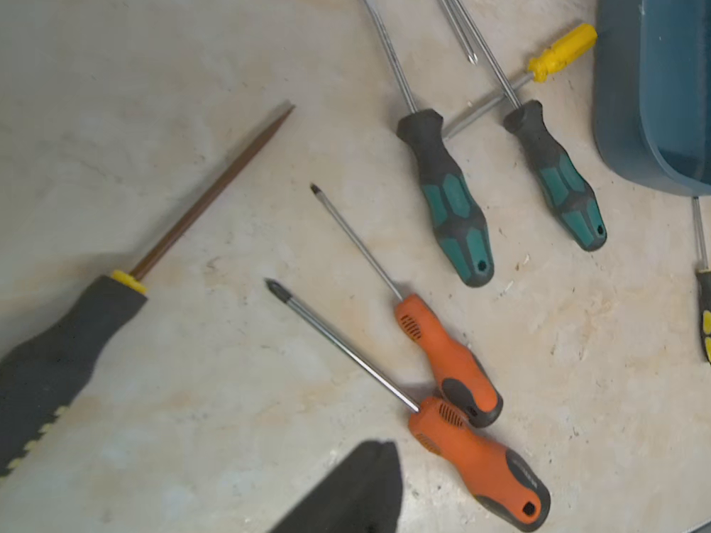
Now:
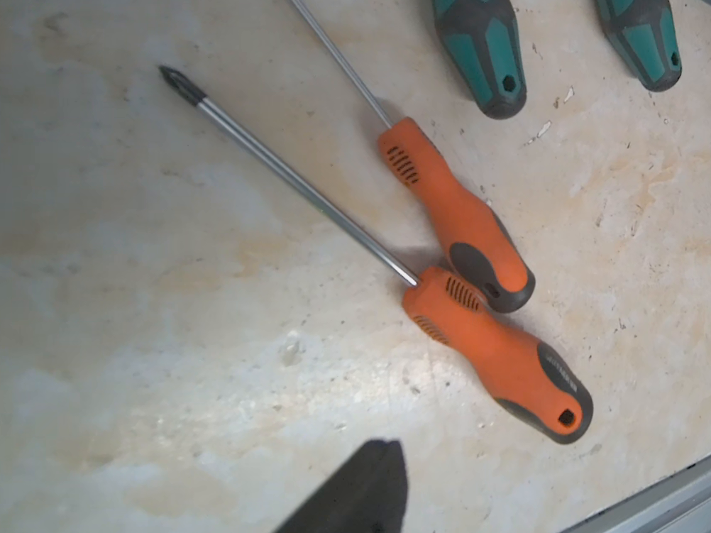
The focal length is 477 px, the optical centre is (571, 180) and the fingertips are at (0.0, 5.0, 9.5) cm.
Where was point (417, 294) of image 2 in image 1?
[418, 418]
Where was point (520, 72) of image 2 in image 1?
[489, 256]
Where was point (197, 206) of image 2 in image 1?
[280, 367]
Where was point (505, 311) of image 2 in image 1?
[481, 427]
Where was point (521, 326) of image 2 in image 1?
[494, 437]
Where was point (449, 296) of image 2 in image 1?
[441, 417]
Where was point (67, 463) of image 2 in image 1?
out of view
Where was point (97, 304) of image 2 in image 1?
[216, 438]
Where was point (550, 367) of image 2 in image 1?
[516, 468]
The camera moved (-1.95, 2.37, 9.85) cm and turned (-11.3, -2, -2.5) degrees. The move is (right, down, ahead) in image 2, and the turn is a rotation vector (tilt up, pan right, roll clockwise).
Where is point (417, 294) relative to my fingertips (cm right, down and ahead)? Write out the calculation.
Match in image 1: (418, 418)
Lens distortion: small
Without the rotation = (418, 418) rotated by (11.3, 2, 2.5) degrees = (439, 302)
Parallax in x = 439 - 417 = 22 px
Pixels from centre = 439 - 571 = -132 px
Depth = (focal length * move right - pixels from centre * move ahead) / parallax = (477 * (-1.95) - (-132) * 9.85) / 22 = (-930.15 - (-1300.2)) / 22 = 370.05 / 22 = 16.8 cm
Right of the camera ≈ -5.5 cm
Down from the camera ≈ 3.8 cm
From the fingertips = (right, down, depth) - fingertips = (-5.5, 3.8, 16.8) - (0.0, 5.0, 9.5) = (-5.5, -1.2, 7.3) cm
Would the fingertips close on that exact spot? no
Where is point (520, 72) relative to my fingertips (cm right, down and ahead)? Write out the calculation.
Match in image 1: (489, 256)
Lens distortion: small, but non-square pixels can throw off triangulation
Estimated depth ≈ 18.6 cm
Right of the camera ≈ -2.0 cm
Down from the camera ≈ -3.9 cm
From the fingertips = (right, down, depth) - fingertips = (-2.0, -3.9, 18.6) - (0.0, 5.0, 9.5) = (-2.0, -8.9, 9.1) cm
Would the fingertips close on that exact spot? no
